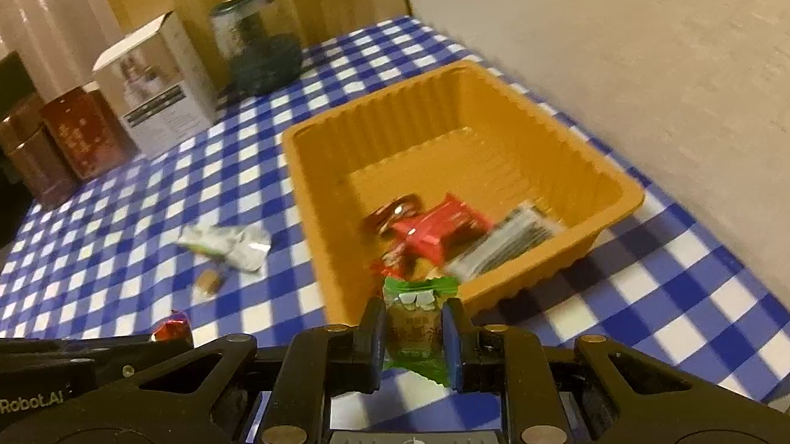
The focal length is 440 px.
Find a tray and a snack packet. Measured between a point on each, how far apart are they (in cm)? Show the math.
Tray: at (452, 128), depth ~ 46.5 cm
Snack packet: at (413, 304), depth ~ 14.1 cm
Offset across the image ~ 11.9 cm
Depth offset = 46.5 - 14.1 = 32.4 cm
Straight-line distance = sqrt(offset across the image**2 + depth offset**2) = sqrt(11.9**2 + 32.4**2) = 34.5 cm
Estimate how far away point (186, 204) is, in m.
0.500
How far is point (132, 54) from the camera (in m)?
0.520
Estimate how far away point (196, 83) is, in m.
0.619
